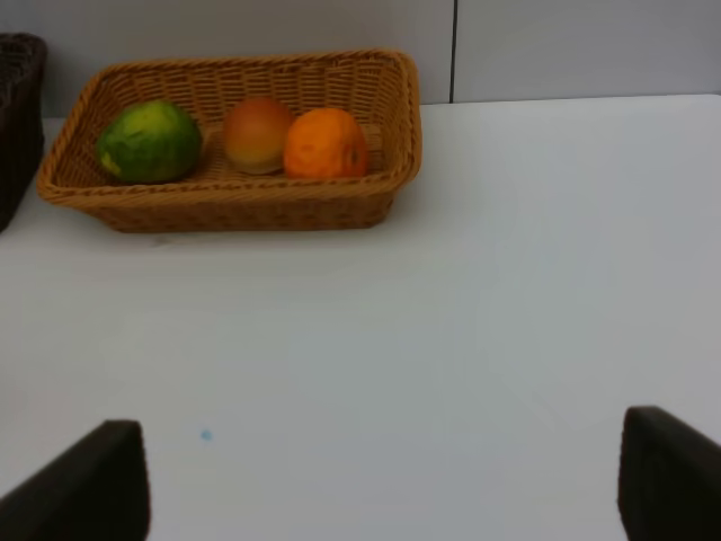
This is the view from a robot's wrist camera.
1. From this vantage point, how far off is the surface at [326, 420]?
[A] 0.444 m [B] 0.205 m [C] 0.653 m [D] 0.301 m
A
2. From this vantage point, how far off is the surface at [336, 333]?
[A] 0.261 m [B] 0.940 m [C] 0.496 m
C
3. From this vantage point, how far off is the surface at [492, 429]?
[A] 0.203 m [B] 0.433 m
B
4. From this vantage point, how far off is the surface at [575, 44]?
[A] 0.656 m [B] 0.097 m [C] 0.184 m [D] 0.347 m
A
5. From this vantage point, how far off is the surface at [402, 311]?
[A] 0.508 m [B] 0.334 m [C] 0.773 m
A
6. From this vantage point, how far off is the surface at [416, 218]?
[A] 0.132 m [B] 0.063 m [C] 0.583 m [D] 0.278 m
C
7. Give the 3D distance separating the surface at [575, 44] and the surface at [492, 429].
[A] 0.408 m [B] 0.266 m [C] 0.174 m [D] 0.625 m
A
